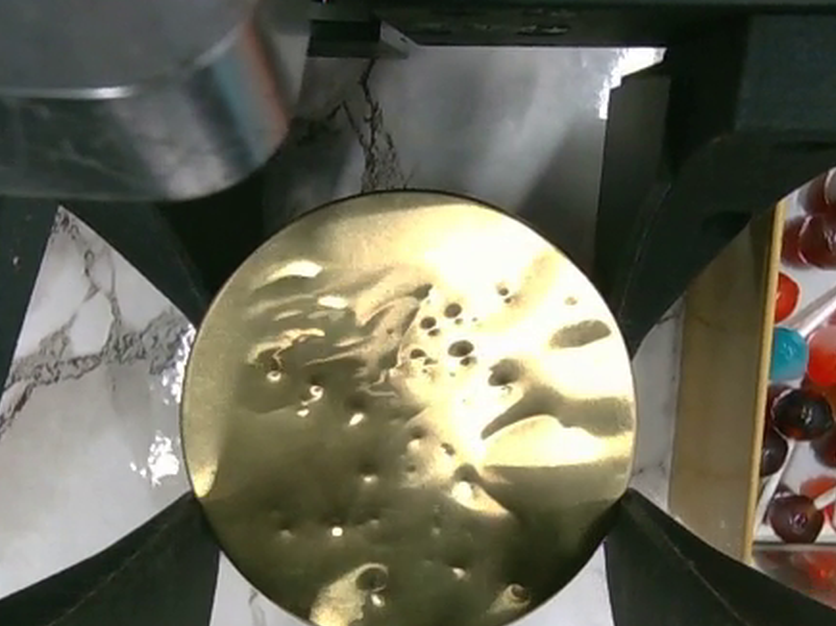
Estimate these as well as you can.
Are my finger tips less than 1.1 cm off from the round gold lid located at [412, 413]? no
